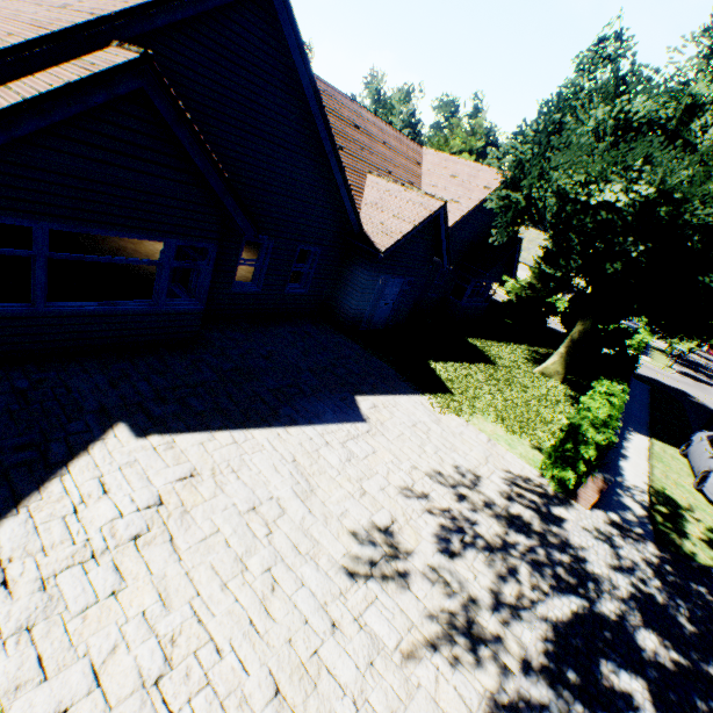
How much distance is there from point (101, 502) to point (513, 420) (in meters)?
11.1

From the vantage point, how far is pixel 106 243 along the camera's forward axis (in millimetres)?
12905

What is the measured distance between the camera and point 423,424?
32.3ft

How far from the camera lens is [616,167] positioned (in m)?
11.0

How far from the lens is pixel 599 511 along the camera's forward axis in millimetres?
9080

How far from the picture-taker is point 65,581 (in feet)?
13.3

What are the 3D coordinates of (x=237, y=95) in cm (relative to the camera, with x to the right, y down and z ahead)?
(-260, -568, 803)

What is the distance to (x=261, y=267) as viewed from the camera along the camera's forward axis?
36.0ft

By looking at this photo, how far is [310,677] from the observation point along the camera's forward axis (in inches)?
162

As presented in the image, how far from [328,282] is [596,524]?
1047 centimetres

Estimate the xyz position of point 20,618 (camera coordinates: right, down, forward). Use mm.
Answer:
(-3338, 2595, 3669)

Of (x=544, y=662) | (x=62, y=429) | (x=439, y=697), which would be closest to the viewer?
(x=439, y=697)

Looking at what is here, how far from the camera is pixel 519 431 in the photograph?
11570mm

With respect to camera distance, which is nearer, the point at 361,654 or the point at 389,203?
the point at 361,654

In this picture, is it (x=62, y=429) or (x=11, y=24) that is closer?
(x=62, y=429)

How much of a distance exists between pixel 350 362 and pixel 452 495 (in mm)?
5141

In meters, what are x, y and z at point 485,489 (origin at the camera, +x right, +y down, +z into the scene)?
(2.88, 2.96, 8.34)

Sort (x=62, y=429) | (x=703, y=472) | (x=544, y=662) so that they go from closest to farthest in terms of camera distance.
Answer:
(x=544, y=662) < (x=62, y=429) < (x=703, y=472)

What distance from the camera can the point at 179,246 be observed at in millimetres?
8891

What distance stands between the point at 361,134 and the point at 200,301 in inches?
447

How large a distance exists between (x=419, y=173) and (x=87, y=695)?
69.5 feet

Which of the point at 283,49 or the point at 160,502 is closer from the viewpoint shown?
the point at 160,502

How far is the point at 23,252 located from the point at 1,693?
579 centimetres
